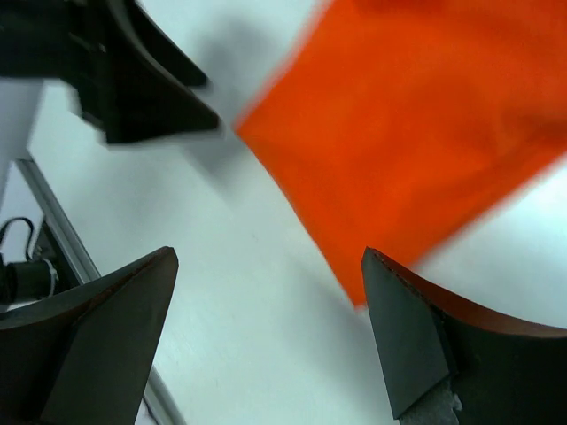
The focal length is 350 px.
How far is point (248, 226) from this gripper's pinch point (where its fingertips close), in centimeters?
17.0

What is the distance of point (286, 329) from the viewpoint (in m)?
0.288

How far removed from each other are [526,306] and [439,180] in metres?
0.085

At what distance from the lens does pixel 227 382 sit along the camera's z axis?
32.5cm

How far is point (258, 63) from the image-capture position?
0.317m

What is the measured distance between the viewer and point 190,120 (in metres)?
0.257

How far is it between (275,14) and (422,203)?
8.56 inches

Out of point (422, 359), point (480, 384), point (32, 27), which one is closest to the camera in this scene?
point (480, 384)

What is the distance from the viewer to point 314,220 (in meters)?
0.250

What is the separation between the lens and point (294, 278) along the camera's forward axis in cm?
28.5

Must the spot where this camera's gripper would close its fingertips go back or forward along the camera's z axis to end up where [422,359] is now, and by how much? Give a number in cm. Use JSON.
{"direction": "back", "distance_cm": 6.1}

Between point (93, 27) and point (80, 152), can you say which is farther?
point (80, 152)

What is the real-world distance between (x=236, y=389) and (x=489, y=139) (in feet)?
0.939

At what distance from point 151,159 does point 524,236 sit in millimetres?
374

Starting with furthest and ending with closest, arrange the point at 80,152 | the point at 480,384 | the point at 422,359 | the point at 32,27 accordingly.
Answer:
the point at 80,152 > the point at 32,27 > the point at 422,359 > the point at 480,384

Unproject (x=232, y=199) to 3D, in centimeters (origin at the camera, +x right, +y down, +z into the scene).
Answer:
(-4.9, -1.7, 33.0)

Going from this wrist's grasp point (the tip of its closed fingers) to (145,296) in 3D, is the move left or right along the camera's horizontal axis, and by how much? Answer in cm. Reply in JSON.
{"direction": "left", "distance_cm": 4.0}

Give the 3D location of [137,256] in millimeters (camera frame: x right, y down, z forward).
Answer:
(-179, 47, 423)

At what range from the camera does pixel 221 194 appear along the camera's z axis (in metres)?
0.339

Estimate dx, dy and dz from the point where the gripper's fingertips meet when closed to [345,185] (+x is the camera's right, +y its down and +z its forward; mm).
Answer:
(49, -39, 90)

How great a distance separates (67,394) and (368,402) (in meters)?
0.220

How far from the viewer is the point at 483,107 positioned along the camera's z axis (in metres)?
0.192

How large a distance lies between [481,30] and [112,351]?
0.777 feet

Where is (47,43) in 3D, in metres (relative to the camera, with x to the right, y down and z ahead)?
(-0.149, -0.110, 0.216)

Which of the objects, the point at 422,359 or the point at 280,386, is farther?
the point at 280,386

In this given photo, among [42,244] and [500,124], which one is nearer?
[500,124]

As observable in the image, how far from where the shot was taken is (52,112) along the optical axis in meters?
0.597
